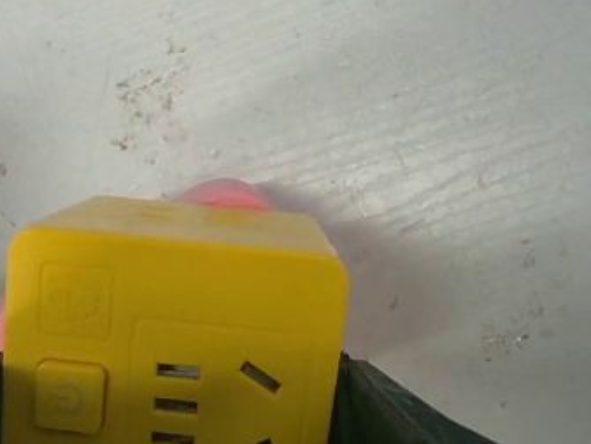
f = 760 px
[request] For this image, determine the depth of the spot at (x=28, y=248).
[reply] 12.5 centimetres.
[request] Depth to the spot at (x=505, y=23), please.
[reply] 21.5 centimetres.
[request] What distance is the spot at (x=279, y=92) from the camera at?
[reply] 23.1 centimetres.
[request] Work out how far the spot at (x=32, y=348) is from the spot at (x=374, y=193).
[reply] 12.1 centimetres.
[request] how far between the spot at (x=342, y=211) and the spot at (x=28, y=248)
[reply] 11.7 centimetres.
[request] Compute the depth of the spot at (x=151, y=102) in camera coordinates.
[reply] 24.2 centimetres.
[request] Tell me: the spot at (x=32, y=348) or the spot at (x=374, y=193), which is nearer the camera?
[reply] The spot at (x=32, y=348).
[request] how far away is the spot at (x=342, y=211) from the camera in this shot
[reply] 22.6 centimetres.
